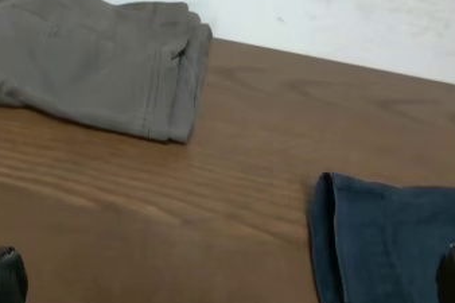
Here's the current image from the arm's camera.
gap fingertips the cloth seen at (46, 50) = 38.9 centimetres.
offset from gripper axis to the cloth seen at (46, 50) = 18.3 centimetres to the left, 6.0 centimetres down.
